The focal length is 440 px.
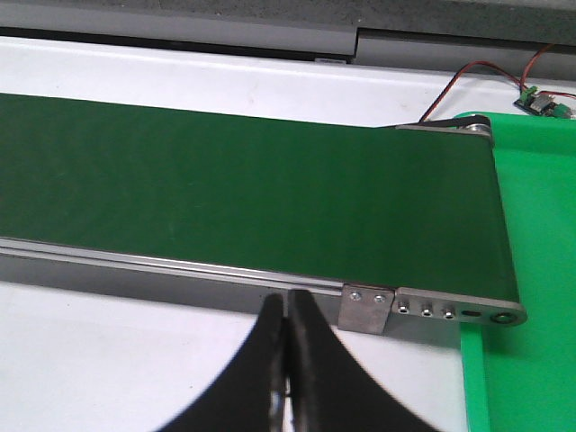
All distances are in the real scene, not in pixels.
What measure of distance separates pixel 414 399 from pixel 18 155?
13.77 inches

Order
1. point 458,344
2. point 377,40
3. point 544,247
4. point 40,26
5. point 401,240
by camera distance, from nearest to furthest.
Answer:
point 401,240
point 458,344
point 544,247
point 377,40
point 40,26

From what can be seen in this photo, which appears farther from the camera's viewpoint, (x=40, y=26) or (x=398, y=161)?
(x=40, y=26)

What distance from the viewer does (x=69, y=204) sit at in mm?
325

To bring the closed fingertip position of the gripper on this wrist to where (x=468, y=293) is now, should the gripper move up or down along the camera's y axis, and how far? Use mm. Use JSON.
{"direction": "down", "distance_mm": 23}

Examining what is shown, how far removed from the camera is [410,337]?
0.33m

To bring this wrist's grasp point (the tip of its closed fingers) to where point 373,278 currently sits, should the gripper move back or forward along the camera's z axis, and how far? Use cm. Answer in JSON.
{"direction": "forward", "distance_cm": 16.9}

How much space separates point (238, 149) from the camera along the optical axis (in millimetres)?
358

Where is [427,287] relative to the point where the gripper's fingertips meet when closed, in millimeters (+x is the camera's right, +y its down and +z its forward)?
(86, 20, 164)

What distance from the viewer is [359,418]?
0.204ft

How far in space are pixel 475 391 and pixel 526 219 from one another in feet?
0.59

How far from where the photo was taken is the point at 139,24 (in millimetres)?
552

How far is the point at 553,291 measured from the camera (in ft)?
1.14

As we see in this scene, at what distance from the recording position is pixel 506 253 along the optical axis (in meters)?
0.30

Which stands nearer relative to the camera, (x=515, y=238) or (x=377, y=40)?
(x=515, y=238)

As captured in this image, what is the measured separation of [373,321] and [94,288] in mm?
219

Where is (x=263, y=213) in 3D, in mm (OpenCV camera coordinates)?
(-16, 6, 319)

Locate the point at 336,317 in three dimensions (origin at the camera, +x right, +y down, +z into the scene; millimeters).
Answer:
(37, 81, 324)

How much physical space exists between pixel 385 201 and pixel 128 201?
0.19 meters

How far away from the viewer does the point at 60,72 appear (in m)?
0.54

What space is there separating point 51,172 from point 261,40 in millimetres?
307

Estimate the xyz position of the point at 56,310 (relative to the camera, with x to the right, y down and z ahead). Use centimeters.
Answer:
(-17.8, 8.1, 34.9)

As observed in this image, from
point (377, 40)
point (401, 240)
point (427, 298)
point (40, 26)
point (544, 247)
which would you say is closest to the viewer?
point (427, 298)

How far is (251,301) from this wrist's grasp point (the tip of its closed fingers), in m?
0.21

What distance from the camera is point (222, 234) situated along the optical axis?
1.013 feet

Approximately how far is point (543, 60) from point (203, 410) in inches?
22.25

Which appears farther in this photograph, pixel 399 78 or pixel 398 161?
pixel 399 78
